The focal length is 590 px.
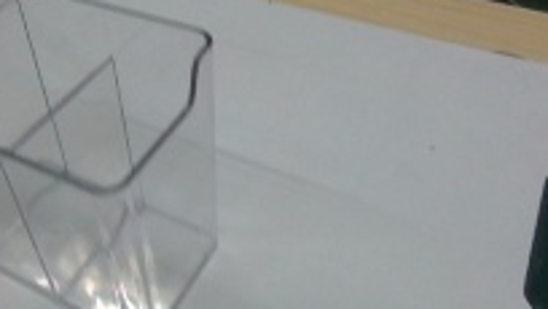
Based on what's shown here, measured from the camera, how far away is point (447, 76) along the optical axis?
340 millimetres

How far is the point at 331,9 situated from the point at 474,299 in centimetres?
25.0

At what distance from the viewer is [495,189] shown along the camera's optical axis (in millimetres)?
280

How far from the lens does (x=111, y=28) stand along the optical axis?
0.200 metres

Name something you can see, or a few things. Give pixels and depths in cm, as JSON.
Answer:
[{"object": "holder", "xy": [68, 192], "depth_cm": 16.8}]

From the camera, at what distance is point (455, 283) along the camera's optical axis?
243 millimetres

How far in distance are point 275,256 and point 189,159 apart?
2.63 inches

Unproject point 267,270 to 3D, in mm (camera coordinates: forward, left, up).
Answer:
(242, 4, -47)

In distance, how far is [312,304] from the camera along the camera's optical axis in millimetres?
232

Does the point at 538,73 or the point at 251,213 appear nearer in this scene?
the point at 251,213

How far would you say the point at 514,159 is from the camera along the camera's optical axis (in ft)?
0.966

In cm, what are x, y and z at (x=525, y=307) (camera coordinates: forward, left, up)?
(23.8, -9.4, -5.8)

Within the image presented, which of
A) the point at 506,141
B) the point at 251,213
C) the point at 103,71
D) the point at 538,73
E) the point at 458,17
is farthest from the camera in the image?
the point at 458,17

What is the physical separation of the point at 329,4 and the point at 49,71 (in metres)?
0.250

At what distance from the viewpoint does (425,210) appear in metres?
0.269

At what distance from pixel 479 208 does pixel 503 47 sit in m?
0.166

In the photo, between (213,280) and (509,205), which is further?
(509,205)

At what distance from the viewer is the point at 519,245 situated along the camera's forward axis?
25.8cm
